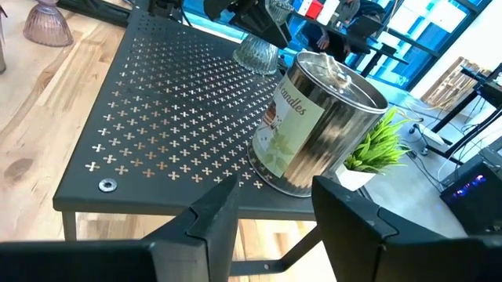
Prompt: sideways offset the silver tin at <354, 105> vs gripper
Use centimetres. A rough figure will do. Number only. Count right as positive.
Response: 5

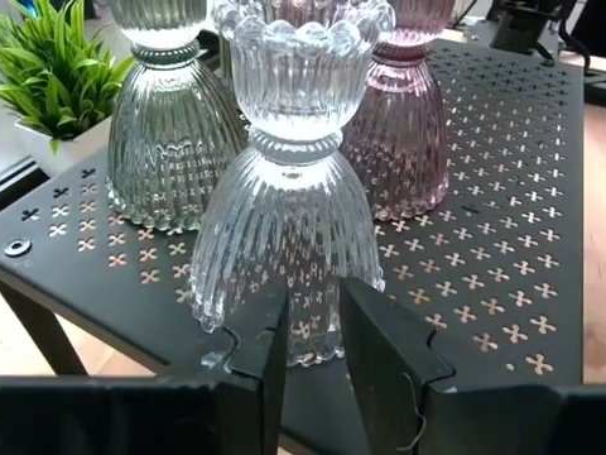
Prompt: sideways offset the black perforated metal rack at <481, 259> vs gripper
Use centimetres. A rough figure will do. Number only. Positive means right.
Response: 7

